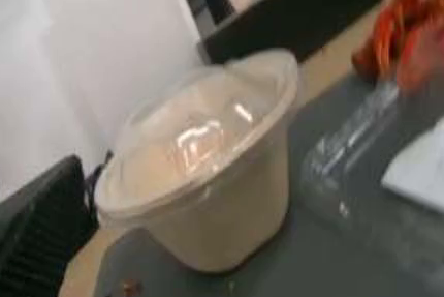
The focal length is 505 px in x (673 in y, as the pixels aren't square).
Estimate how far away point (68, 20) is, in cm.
61.3
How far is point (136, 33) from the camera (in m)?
0.635
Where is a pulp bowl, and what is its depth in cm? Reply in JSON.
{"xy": [206, 179], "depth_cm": 25.0}
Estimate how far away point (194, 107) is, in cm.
41.0
